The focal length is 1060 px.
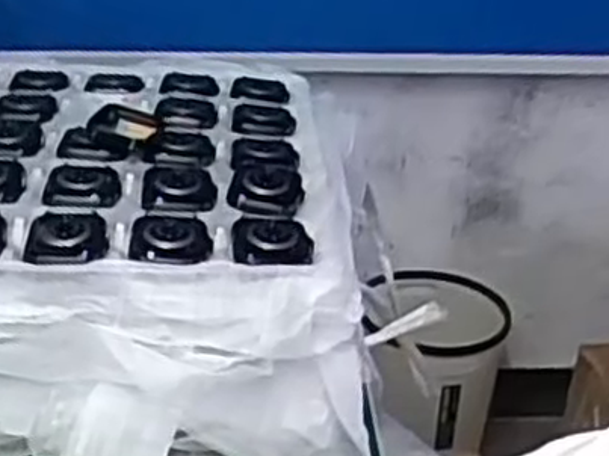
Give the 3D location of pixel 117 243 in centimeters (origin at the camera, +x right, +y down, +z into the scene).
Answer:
(-8.8, 0.7, 49.0)

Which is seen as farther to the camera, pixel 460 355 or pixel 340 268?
pixel 460 355

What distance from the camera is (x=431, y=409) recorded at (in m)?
1.255

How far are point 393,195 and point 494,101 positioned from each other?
0.166 m

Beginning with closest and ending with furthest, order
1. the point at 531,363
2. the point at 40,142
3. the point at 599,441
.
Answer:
1. the point at 599,441
2. the point at 40,142
3. the point at 531,363

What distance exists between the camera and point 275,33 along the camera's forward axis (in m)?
1.170

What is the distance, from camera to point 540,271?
53.19 inches

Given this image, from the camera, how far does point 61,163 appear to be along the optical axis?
1.777ft

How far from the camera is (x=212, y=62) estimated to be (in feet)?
3.640

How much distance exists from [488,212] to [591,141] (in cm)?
14.1

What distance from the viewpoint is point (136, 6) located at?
109.5cm

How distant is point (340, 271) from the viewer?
48.5 centimetres

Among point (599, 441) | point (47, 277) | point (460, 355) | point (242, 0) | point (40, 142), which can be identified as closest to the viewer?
point (599, 441)

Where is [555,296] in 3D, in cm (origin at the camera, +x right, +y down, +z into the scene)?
(32.0, 8.8, 137.9)

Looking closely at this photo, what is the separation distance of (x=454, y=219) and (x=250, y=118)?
0.707m

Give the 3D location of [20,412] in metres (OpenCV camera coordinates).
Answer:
(-0.129, 0.084, 0.471)

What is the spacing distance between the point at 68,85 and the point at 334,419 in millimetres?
281

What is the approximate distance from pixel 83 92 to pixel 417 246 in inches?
29.18

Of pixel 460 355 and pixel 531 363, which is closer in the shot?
pixel 460 355

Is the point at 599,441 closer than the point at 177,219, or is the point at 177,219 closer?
the point at 599,441

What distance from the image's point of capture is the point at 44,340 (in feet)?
1.525

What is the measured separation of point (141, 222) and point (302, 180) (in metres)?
0.095

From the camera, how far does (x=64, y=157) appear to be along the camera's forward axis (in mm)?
545
